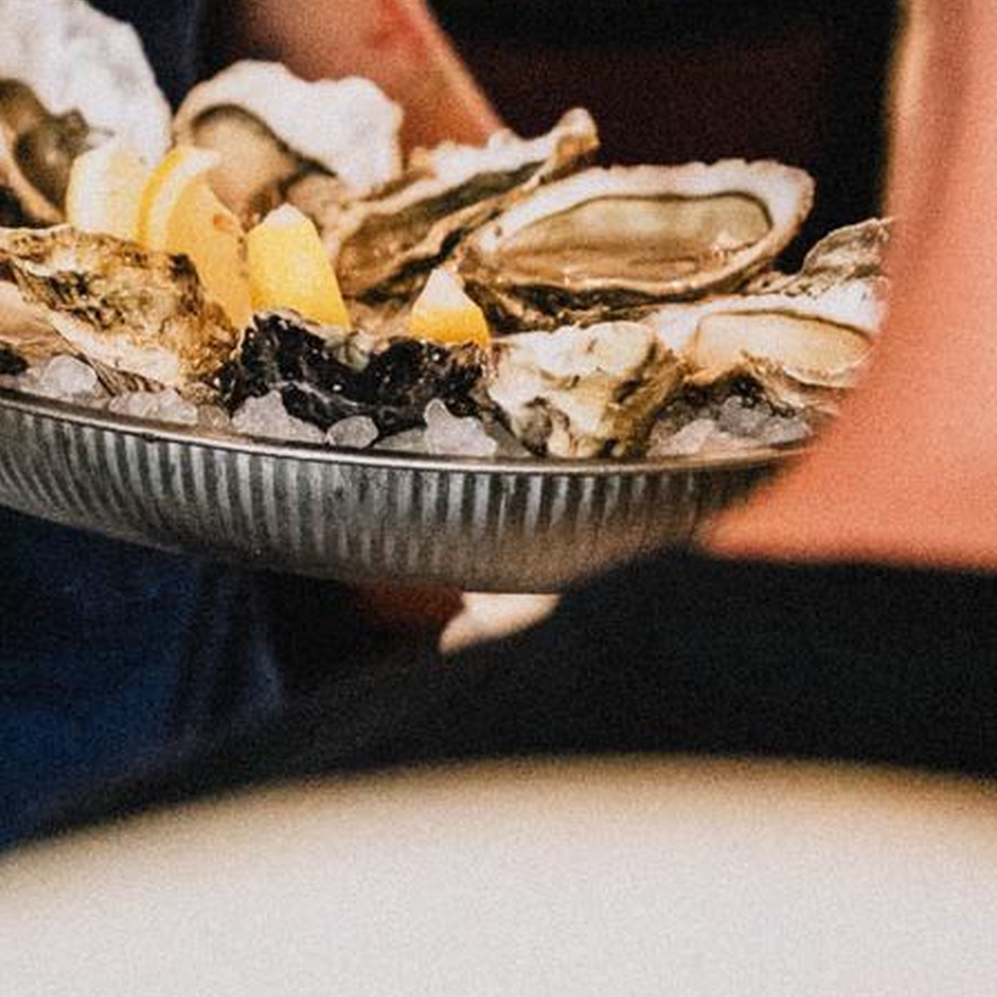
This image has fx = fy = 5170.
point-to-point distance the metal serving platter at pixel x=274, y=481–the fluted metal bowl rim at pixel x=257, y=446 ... 1 centimetre
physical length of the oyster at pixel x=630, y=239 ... 11 centimetres
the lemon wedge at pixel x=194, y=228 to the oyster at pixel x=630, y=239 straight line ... 15 centimetres
